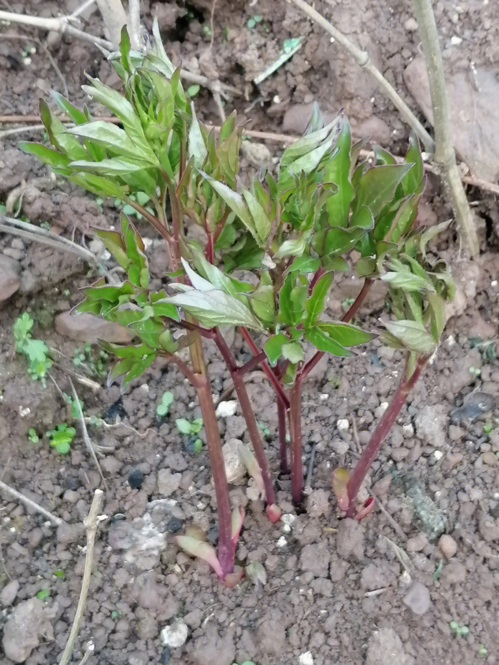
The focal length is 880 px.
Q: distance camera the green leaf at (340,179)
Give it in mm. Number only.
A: 456
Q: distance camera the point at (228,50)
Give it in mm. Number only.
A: 733
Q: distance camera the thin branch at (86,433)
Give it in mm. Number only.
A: 652
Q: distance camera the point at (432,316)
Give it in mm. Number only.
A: 484
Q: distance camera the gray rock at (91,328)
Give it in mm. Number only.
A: 667
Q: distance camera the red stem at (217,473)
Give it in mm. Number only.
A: 540
